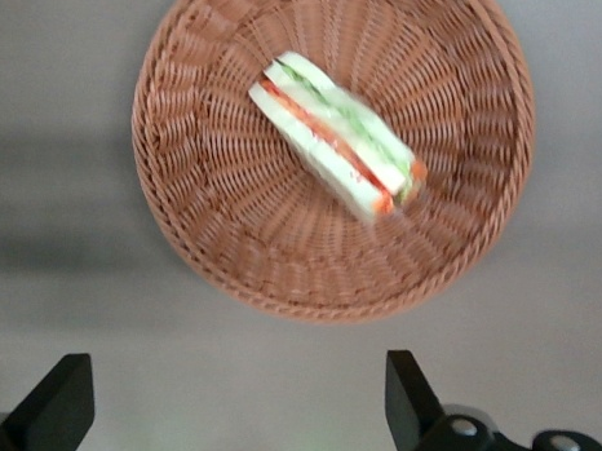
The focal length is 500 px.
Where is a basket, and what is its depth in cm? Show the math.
Pixel: (185, 199)
Opposite edges: (132, 124), (534, 124)
Size in the image = 534 - 132 = 402 px
Real size: about 29.1 cm
Depth = focal length * real size / size in the image = 500 * 29.1 / 402 = 36.2 cm
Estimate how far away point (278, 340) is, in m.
0.479
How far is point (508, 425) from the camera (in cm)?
51.5
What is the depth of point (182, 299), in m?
0.463
